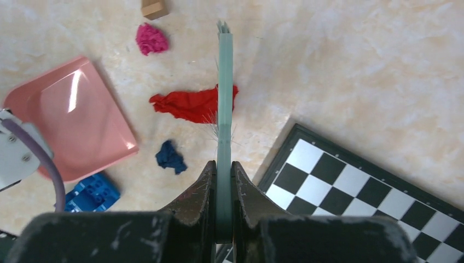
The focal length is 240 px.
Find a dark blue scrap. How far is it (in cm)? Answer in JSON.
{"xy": [169, 159], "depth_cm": 33.9}
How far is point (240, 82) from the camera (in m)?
0.311
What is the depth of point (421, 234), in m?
0.323
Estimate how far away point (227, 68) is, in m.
0.159
